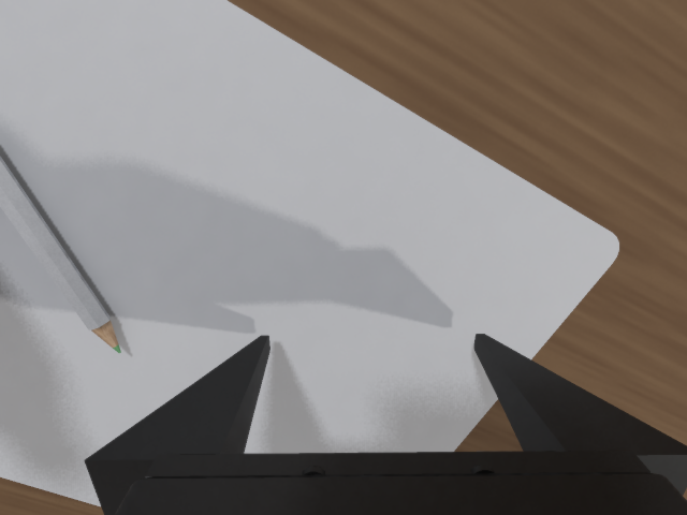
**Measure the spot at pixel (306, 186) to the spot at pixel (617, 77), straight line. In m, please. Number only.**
0.105

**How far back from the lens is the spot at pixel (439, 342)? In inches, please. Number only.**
5.7

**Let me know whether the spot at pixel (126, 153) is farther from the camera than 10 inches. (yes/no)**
No.

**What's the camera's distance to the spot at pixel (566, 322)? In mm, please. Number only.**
145

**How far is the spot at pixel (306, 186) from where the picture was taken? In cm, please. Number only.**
12.1

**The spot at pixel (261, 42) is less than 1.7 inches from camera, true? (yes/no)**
No.

